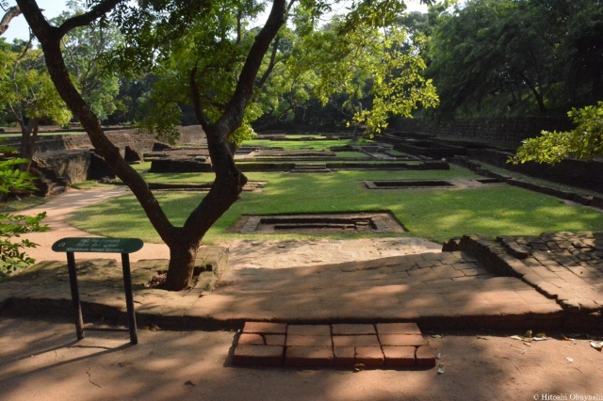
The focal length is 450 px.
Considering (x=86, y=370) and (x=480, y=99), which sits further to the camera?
(x=480, y=99)

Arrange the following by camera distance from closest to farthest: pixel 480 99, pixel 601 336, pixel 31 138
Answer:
pixel 601 336 < pixel 31 138 < pixel 480 99

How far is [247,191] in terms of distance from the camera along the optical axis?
1247 centimetres

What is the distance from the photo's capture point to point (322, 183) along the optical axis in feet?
45.0

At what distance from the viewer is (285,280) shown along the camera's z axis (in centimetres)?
474

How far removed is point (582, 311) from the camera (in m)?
2.90

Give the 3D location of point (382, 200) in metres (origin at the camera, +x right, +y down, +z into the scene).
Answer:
(1.89, 0.01, 10.58)

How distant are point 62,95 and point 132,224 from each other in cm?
529

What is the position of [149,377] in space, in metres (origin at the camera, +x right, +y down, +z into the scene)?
(-0.83, 0.96, 2.45)

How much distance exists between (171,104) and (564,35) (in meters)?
15.4

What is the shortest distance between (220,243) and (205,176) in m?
8.54

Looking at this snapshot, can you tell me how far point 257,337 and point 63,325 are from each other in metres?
1.46

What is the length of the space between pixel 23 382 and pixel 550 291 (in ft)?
10.9

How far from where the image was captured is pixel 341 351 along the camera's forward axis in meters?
2.58

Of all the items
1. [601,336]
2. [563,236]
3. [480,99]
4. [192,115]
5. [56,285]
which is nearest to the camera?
[601,336]

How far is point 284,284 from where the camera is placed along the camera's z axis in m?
4.55

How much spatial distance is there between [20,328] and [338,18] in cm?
1015

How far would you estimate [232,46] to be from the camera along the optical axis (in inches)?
216

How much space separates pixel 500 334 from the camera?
9.41ft

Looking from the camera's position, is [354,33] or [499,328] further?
[354,33]

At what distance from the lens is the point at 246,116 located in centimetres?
944

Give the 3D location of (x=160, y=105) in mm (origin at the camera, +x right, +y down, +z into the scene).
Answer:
(-1762, -1184, 5648)

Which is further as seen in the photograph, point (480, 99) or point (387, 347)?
point (480, 99)
